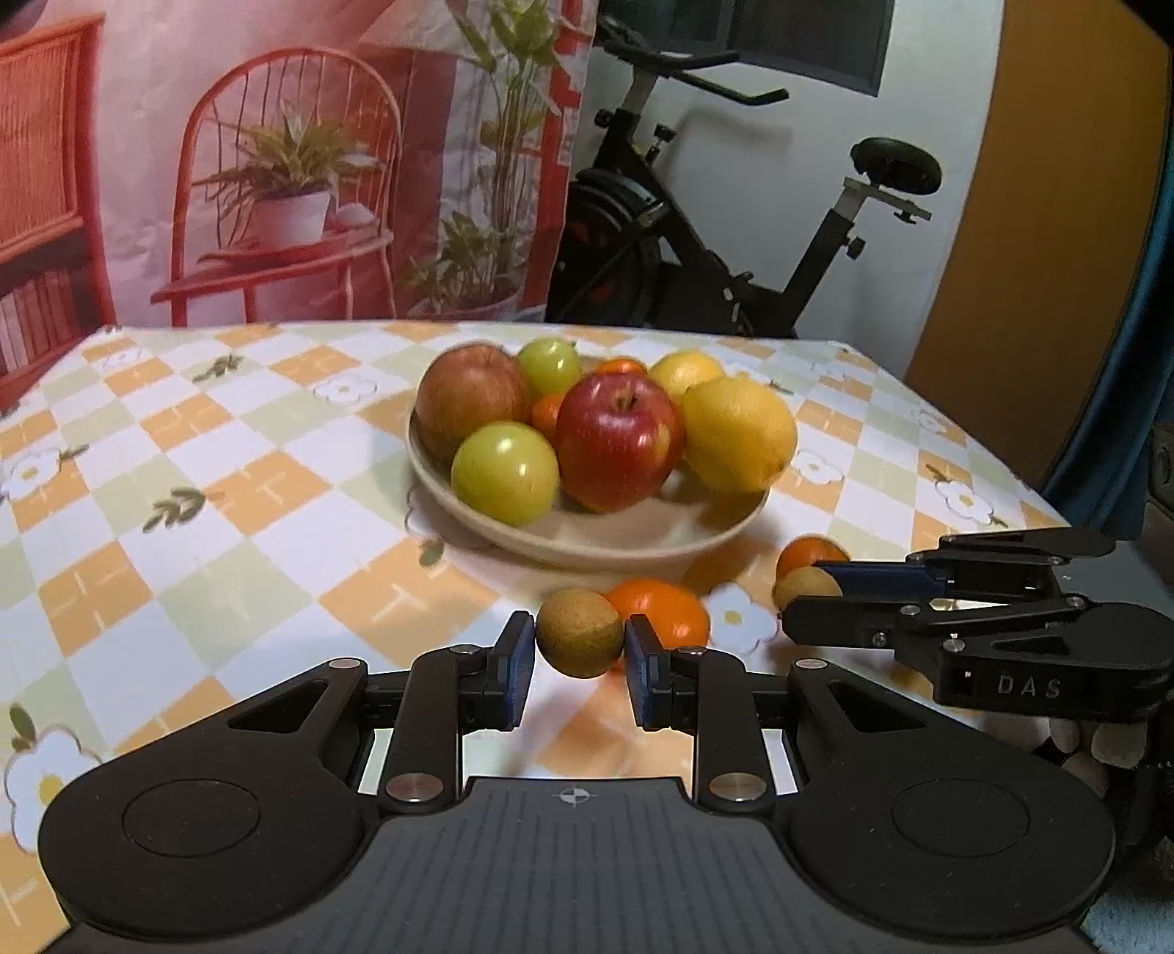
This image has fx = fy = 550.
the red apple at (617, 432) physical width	58 mm.
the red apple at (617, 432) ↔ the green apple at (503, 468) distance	51 mm.
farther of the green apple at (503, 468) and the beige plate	The beige plate.
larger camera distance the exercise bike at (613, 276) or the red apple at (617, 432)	The exercise bike.
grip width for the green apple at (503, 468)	46 mm.
